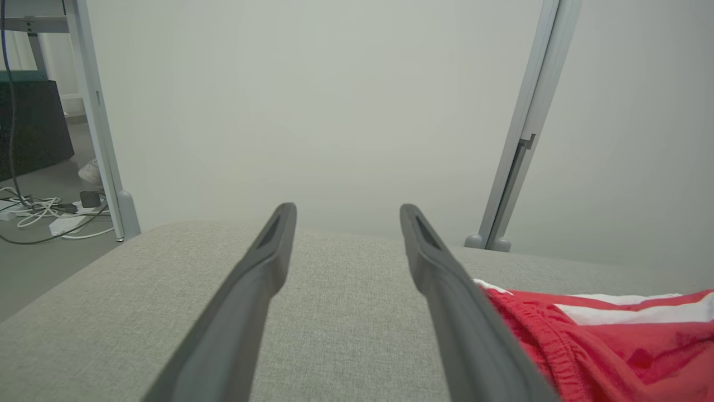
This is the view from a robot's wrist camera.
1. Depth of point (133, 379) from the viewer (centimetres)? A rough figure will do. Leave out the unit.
19
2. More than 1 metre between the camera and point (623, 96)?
no
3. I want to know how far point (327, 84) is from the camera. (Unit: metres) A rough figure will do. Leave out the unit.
0.60
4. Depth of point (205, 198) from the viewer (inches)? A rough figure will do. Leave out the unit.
29
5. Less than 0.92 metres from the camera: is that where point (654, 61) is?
yes
